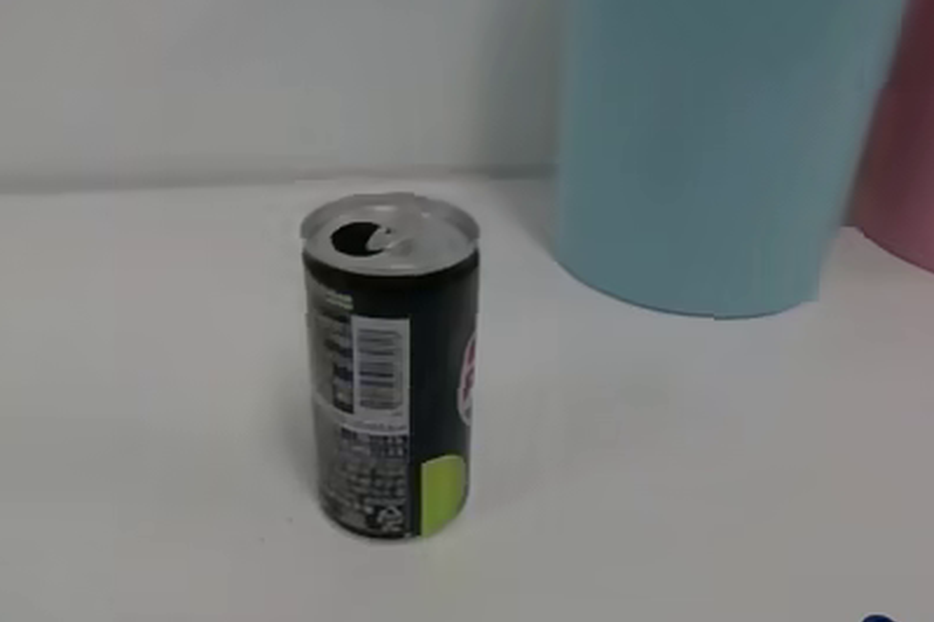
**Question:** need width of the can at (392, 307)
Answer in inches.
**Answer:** Around 1.9 inches.

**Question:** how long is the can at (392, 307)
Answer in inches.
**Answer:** Around 4.4 inches.

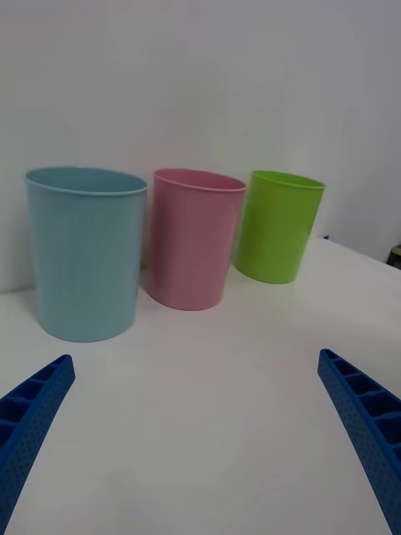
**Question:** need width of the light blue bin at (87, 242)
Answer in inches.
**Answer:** Around 5.5 inches.

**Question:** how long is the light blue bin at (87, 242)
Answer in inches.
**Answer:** Around 10.3 inches.

